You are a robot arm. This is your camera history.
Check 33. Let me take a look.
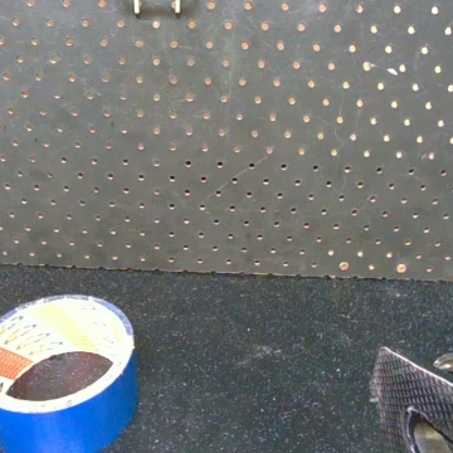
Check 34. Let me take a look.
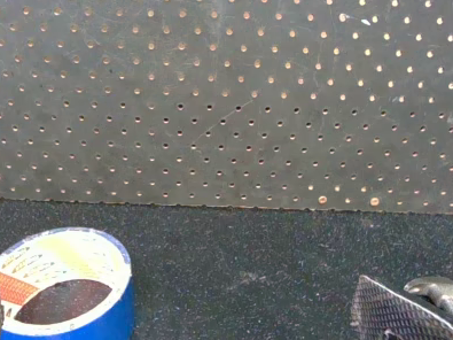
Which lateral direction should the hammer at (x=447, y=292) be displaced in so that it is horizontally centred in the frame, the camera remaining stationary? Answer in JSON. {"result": "left"}
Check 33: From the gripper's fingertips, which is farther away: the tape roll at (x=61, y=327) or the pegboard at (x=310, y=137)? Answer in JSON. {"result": "pegboard"}
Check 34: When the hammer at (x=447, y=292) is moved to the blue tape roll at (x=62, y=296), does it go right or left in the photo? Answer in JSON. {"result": "left"}
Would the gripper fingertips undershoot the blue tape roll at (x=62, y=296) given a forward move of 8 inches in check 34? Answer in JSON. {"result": false}
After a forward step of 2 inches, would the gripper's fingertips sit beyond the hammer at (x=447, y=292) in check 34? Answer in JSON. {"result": false}
